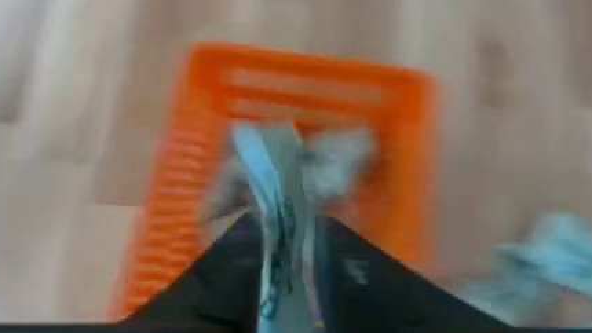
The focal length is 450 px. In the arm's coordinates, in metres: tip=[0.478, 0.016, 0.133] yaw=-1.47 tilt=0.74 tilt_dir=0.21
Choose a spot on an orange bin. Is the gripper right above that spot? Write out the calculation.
Orange bin: at (176, 207)
Where the gripper would land: (298, 292)
Offset right in the image ~ -0.056 m
Offset up in the image ~ 0.038 m
Image right, in the arm's axes = (cos(yaw), sin(yaw)) = (cos(-1.47), sin(-1.47)) = (0.101, -0.995)
Image up, in the arm's axes = (-sin(yaw), cos(yaw)) = (0.995, 0.101)
Move = offset right * image right + offset up * image up = -0.056 * (0.101, -0.995) + 0.038 * (0.995, 0.101) = (0.032, 0.060) m
New position = tip + move = (0.478, 0.016) + (0.032, 0.060) = (0.510, 0.076) m
Distance to move = sqrt(0.032**2 + 0.060**2) = 0.068 m
Lined up (within 0.02 m)? 0.068 >= 0.02, so no
